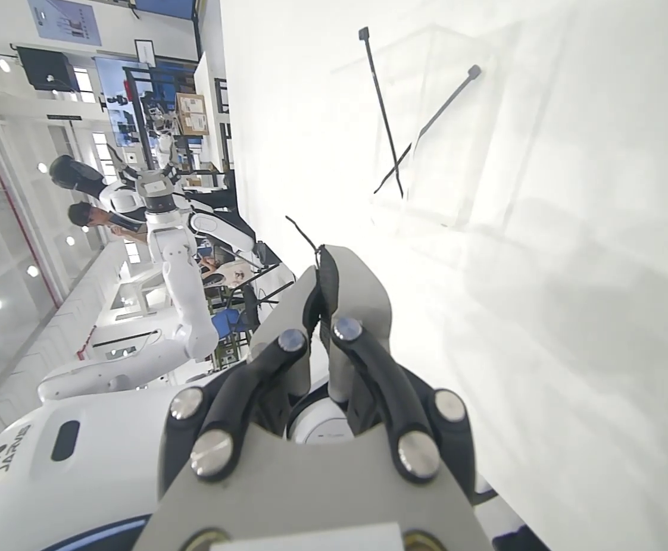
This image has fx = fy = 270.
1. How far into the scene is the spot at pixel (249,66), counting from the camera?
47.6 centimetres
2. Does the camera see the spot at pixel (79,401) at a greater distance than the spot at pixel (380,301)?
Yes
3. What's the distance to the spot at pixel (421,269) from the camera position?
19.4 centimetres
